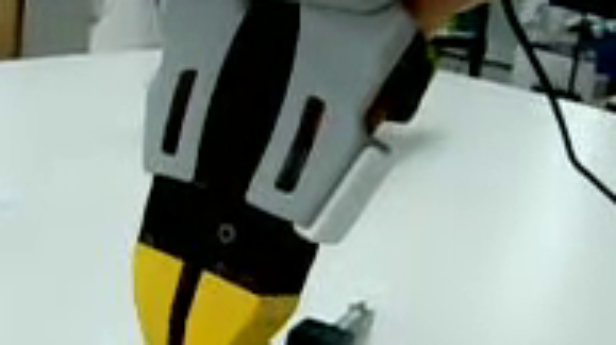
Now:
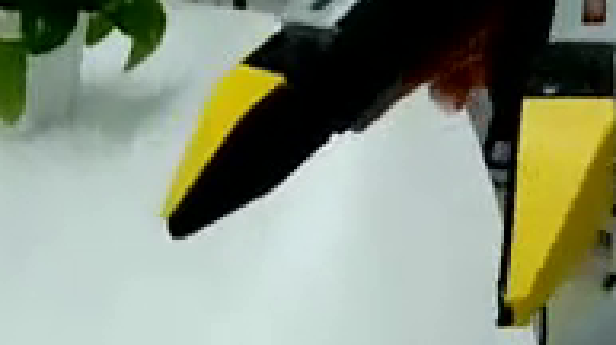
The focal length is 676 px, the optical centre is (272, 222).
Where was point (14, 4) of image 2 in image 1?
hidden
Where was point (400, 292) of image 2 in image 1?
out of view
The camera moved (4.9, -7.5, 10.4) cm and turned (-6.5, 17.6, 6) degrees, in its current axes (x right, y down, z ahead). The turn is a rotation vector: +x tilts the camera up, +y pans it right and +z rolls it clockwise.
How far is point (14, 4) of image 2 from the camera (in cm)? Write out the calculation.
Match in image 1: hidden, so can't triangulate
Estimated depth ≈ 61.1 cm
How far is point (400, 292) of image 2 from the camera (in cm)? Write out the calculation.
Match in image 1: out of view, so can't triangulate
Estimated depth ≈ 51.8 cm
